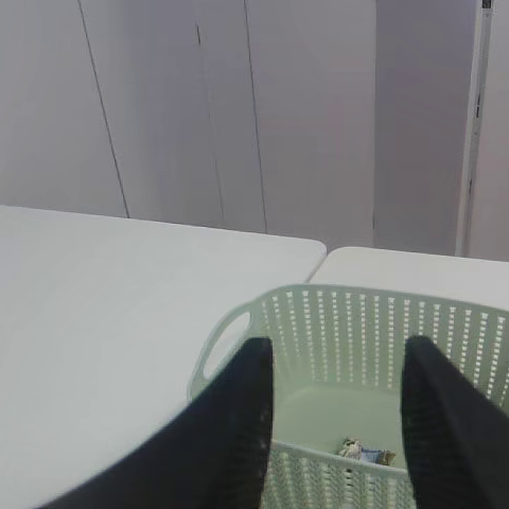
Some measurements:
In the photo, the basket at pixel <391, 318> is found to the right of the gripper.
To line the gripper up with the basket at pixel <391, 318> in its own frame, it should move 4 centimeters to the right and 13 centimeters down.
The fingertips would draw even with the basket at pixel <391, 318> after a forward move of 25 centimeters.
